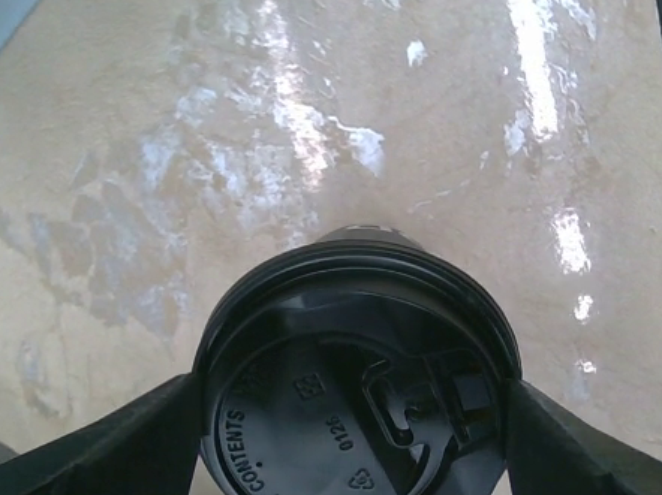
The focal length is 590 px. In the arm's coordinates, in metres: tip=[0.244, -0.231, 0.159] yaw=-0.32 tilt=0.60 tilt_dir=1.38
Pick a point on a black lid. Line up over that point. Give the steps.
Black lid: pixel (355, 358)
Spot straight below the gripper: (351, 391)
Offset right in the picture ≈ 0.002 m
Offset up in the picture ≈ 0.011 m
Picture right, in the arm's axes = (cos(yaw), sin(yaw)) = (cos(-0.32), sin(-0.32)) = (0.949, -0.315)
Picture up, in the arm's axes = (-sin(yaw), cos(yaw)) = (0.315, 0.949)
Move = offset right * picture right + offset up * picture up = 0.002 * (0.949, -0.315) + 0.011 * (0.315, 0.949) = (0.005, 0.010) m
Goal = tip + move = (0.244, -0.231) + (0.005, 0.010) = (0.249, -0.221) m
Length of the move = sqrt(0.005^2 + 0.010^2) = 0.011 m
Already lined up (within 0.02 m)? 0.011 < 0.02, so yes
